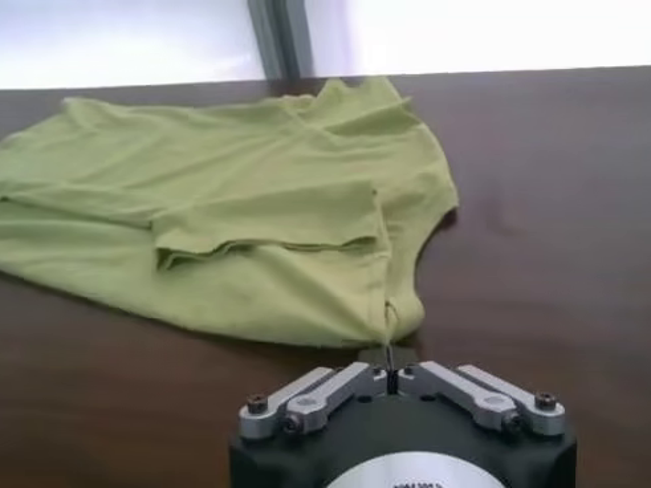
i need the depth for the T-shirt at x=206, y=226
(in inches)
14.1
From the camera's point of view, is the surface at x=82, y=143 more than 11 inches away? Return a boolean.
True
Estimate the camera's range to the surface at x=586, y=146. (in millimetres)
415
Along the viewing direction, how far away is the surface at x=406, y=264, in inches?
11.8
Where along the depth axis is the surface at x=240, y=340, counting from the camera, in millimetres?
279
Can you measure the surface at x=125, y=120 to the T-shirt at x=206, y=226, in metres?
0.302
